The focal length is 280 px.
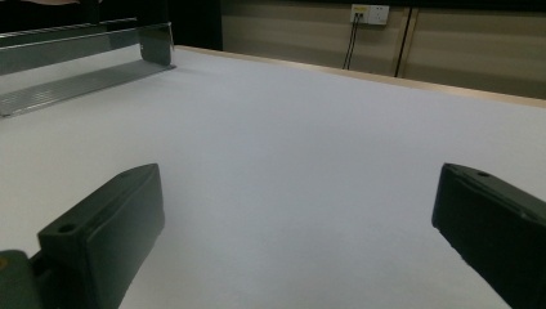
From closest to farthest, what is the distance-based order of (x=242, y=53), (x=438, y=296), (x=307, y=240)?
(x=438, y=296)
(x=307, y=240)
(x=242, y=53)

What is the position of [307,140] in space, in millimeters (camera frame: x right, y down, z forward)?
(34, -13, 279)

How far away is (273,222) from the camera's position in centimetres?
19.1

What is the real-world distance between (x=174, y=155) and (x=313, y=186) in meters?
0.132

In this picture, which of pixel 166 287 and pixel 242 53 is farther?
pixel 242 53

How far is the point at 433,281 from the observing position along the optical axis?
0.153 m

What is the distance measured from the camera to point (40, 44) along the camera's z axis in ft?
1.068

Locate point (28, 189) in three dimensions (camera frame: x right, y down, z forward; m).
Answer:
(-0.195, 0.029, 0.223)

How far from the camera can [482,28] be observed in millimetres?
1212

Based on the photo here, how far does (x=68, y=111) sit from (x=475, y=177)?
0.416 metres

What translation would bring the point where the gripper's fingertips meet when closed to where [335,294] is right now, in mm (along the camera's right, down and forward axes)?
(25, 68, 36)

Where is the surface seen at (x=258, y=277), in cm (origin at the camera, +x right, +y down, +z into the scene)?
(-0.8, 6.9, 15.7)

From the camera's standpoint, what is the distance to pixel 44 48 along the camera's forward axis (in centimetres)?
33.0

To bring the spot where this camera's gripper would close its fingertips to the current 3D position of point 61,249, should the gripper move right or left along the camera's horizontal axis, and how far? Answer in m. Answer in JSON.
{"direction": "left", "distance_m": 0.050}

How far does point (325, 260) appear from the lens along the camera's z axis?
165 millimetres

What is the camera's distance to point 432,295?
0.479ft

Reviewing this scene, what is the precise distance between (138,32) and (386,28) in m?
1.280

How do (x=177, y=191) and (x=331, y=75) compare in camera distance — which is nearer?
(x=177, y=191)

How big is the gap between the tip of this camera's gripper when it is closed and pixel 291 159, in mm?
142

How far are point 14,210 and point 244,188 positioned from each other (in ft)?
0.551

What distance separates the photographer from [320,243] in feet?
0.576

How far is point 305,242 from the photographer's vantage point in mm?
177

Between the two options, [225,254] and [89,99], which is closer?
[225,254]

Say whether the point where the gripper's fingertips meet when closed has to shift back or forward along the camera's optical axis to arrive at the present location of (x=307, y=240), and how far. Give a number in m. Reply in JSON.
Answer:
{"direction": "forward", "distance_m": 0.066}

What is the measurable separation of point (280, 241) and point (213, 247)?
0.042 meters

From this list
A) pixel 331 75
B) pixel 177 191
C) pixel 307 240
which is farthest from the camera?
pixel 331 75

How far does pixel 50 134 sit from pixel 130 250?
30.7cm
